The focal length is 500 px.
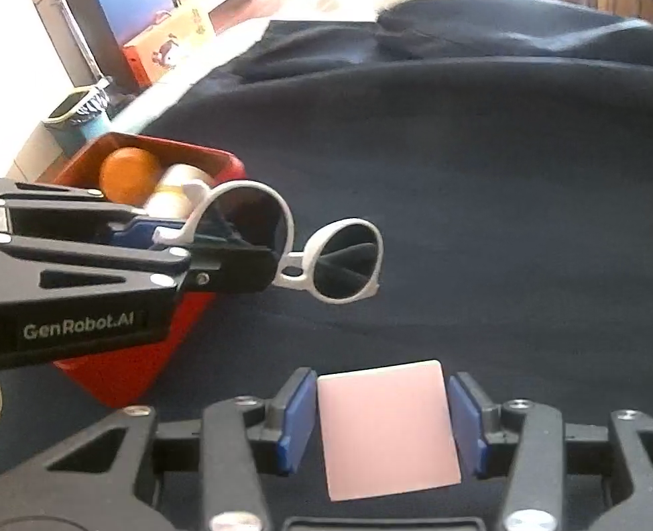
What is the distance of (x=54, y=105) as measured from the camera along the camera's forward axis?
1899 mm

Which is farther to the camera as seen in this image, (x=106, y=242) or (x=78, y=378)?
(x=78, y=378)

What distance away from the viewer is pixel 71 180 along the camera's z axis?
0.406 metres

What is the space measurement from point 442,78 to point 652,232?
0.200 metres

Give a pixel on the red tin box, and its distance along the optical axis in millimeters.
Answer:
(128, 378), 294 millimeters

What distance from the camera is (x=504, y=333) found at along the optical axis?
27.2cm

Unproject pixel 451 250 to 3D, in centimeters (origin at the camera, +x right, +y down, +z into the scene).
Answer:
(8.1, -1.0, 31.9)

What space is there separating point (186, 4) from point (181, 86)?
2060 millimetres

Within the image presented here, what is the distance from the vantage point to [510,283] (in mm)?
291

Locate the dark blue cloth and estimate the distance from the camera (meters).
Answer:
[597, 223], 0.300 meters

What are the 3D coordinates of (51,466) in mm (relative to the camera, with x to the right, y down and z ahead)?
(-47, 33, 70)

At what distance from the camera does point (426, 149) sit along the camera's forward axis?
37.8cm

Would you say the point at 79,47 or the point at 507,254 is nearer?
the point at 507,254

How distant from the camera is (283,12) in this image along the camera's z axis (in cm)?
266.2

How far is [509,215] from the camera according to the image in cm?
32.4

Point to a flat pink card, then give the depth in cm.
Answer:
(391, 431), 13.5 cm

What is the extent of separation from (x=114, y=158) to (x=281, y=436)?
14.04 inches

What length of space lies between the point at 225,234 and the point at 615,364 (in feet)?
0.703

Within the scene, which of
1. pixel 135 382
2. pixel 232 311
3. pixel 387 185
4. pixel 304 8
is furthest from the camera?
pixel 304 8

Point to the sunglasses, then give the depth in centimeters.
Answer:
(339,260), 23.8 centimeters

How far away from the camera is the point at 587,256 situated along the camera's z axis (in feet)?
0.942
